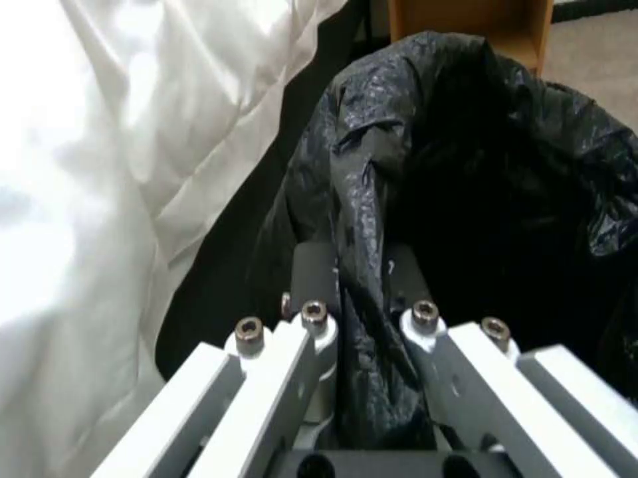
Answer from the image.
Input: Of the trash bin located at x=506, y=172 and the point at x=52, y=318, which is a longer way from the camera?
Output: the trash bin located at x=506, y=172
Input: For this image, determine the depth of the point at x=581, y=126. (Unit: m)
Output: 0.159m
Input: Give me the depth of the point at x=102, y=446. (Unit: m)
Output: 0.147m
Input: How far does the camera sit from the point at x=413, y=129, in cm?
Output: 12.2cm
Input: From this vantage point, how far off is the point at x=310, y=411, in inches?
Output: 3.8in
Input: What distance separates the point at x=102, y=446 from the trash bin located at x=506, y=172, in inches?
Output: 8.8in
